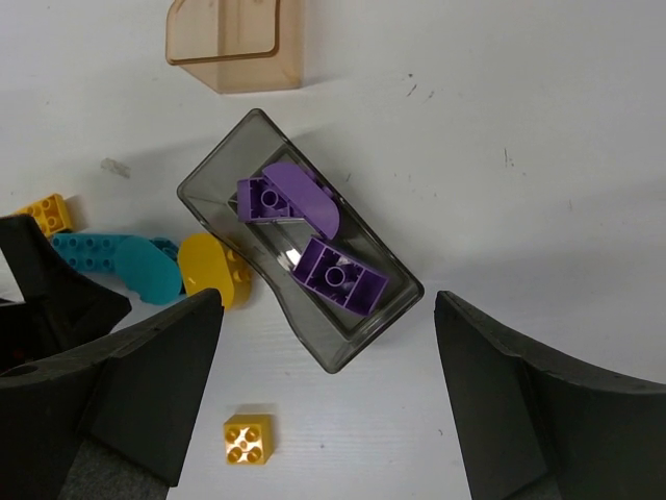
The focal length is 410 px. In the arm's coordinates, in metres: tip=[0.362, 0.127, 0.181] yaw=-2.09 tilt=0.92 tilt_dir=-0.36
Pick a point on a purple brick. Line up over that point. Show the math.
Purple brick: pixel (336, 276)
Spot straight below the gripper: (375, 281)
Offset right in the image ~ -0.027 m
Offset up in the image ~ 0.003 m
Image right, in the arm's axes = (cos(yaw), sin(yaw)) = (cos(-2.09), sin(-2.09)) = (-0.496, -0.868)
Image up, in the arm's axes = (-sin(yaw), cos(yaw)) = (0.868, -0.496)
Move = offset right * image right + offset up * image up = -0.027 * (-0.496, -0.868) + 0.003 * (0.868, -0.496) = (0.016, 0.022) m
New position = tip + move = (0.362, 0.127) + (0.016, 0.022) = (0.378, 0.149) m
Length of the move = sqrt(0.016**2 + 0.022**2) = 0.027 m
Lined up before the move (within 0.02 m)? 0.027 >= 0.02, so no
